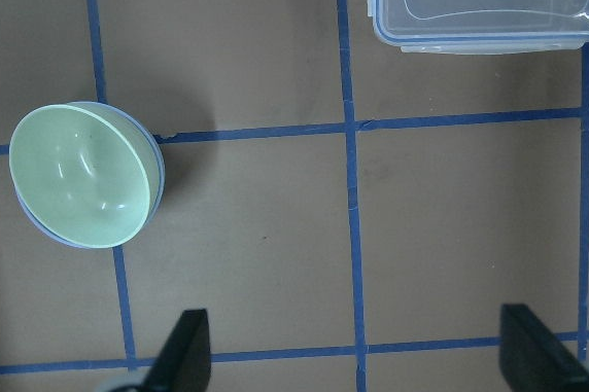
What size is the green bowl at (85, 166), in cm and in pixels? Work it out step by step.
Real size ≈ 13.5 cm
Edges: (11, 174), (163, 174)
Size in the image = 163 - 11 = 152 px
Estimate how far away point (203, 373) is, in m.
0.137
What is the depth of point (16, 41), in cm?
47.0
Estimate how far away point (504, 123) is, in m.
0.478
